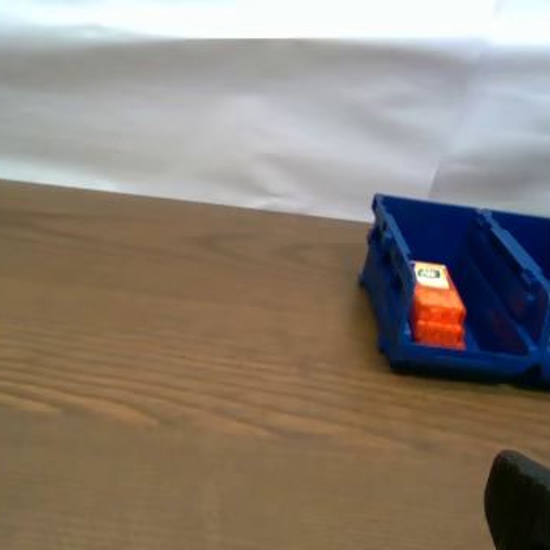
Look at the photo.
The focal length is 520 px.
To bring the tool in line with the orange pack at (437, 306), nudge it right.
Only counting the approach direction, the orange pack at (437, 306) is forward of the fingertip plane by 29 cm.
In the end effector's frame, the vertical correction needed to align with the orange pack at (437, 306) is 11 cm down.
